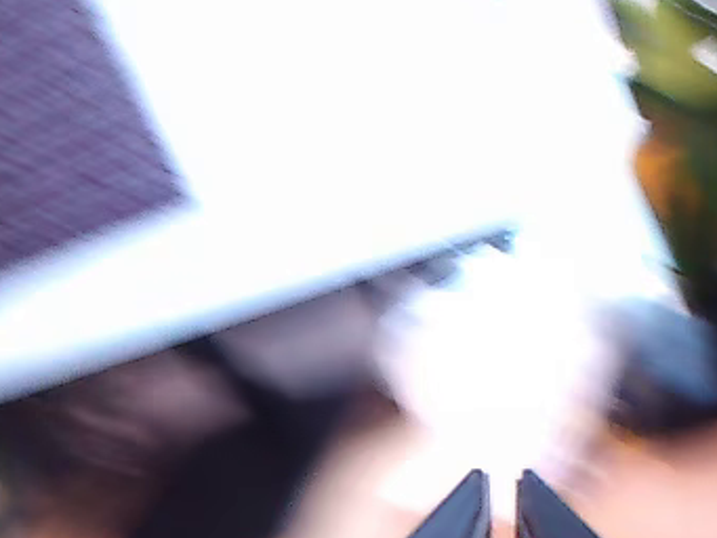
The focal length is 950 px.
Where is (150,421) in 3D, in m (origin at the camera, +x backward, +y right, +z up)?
(-0.740, -0.153, -0.114)

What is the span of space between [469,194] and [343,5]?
0.322 ft

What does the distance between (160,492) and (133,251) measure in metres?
0.189

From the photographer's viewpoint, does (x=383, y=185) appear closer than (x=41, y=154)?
Yes

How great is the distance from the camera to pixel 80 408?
732 millimetres

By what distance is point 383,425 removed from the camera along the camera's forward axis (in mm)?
567

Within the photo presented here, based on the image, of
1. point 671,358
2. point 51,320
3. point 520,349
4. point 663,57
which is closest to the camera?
point 663,57

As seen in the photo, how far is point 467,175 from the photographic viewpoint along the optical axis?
1.406 ft

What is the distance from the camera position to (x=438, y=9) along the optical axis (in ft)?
1.335

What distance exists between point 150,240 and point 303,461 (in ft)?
0.526

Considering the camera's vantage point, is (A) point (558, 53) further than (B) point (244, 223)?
Yes

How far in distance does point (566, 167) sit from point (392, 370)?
166 millimetres

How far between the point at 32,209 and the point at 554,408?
28.1cm

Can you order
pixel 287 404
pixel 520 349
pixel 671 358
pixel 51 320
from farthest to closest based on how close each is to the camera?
1. pixel 287 404
2. pixel 51 320
3. pixel 520 349
4. pixel 671 358

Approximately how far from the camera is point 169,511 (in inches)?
23.09

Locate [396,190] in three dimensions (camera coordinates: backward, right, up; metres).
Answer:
(-0.443, 0.017, 0.036)

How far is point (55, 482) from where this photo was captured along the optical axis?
0.724m

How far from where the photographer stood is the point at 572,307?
0.476 meters

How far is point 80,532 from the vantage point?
2.063 ft

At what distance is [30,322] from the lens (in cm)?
54.1

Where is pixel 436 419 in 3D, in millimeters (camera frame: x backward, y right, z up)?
(-483, 39, -77)

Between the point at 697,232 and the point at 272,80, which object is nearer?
the point at 272,80

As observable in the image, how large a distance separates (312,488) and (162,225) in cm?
16.7
